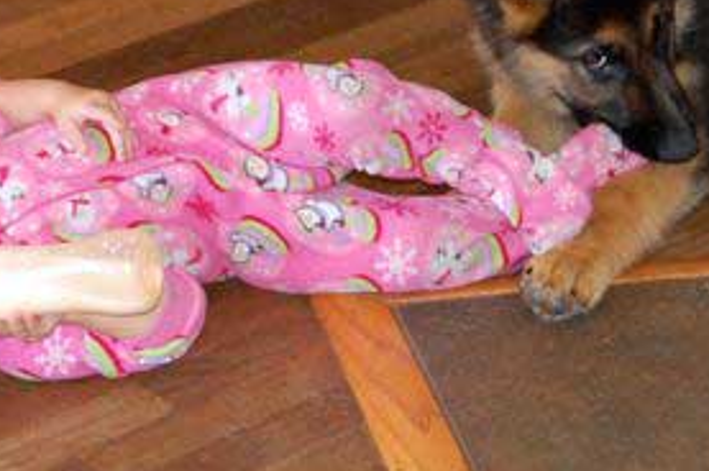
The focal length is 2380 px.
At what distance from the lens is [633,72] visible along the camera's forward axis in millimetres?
2957

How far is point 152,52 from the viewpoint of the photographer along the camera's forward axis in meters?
3.45

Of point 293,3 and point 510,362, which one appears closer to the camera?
point 510,362

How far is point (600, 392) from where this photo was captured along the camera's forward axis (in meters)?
2.71

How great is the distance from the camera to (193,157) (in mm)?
2868

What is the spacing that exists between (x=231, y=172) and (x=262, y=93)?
4.8 inches

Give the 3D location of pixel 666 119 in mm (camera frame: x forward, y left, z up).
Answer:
(2935, -387, 144)

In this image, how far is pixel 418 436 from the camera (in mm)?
2656

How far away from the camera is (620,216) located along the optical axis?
2921 mm

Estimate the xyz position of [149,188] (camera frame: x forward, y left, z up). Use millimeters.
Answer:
(2793, 239, 56)

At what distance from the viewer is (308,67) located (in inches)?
117

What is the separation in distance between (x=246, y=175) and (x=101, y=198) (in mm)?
208

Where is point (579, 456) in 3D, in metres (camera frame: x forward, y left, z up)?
(2.61, -0.25, -0.24)

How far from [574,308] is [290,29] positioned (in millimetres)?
863

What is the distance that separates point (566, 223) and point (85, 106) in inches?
23.9

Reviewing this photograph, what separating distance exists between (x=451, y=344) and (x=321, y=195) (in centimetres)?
25

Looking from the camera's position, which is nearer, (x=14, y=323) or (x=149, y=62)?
(x=14, y=323)

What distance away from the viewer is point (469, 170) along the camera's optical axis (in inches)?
119

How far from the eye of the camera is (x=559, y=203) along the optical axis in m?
2.97

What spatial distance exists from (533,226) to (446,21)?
0.64 m

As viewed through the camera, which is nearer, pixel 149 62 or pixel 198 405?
pixel 198 405
